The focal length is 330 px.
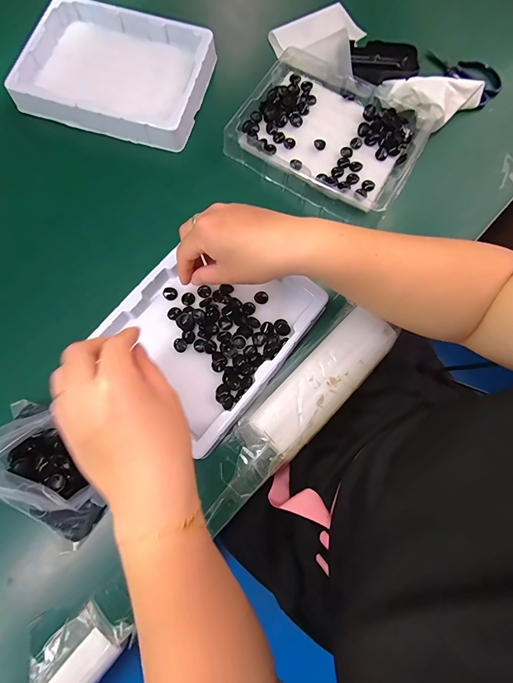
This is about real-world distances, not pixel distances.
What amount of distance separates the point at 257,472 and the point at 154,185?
374 millimetres

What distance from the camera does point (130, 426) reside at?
19.5 centimetres

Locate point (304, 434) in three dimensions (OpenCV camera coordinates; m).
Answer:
(0.051, 0.099, 0.349)

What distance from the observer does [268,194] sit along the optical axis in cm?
42.7

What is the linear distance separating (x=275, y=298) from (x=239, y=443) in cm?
16.3

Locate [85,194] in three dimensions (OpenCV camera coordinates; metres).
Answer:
(-0.216, -0.186, 0.414)

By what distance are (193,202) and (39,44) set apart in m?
0.285

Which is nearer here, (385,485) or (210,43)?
(385,485)

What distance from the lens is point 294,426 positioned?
347 millimetres

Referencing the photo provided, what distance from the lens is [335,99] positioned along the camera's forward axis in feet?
1.432

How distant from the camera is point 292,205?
42.6 cm

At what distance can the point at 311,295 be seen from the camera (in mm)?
356

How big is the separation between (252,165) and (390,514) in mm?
413

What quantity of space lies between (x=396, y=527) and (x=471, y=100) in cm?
53.9

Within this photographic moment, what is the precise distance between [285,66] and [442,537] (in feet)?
1.827

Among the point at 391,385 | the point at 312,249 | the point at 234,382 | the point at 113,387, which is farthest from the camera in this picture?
the point at 391,385

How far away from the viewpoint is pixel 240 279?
29.1 cm

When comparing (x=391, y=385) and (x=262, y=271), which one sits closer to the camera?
(x=262, y=271)

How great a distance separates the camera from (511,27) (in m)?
0.567

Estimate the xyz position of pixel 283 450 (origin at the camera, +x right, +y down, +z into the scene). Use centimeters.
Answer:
(2.9, 11.4, 34.4)

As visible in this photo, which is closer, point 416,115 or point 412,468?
point 412,468

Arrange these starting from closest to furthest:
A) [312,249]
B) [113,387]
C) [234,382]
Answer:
[113,387]
[312,249]
[234,382]

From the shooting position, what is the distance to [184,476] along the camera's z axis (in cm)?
21.0
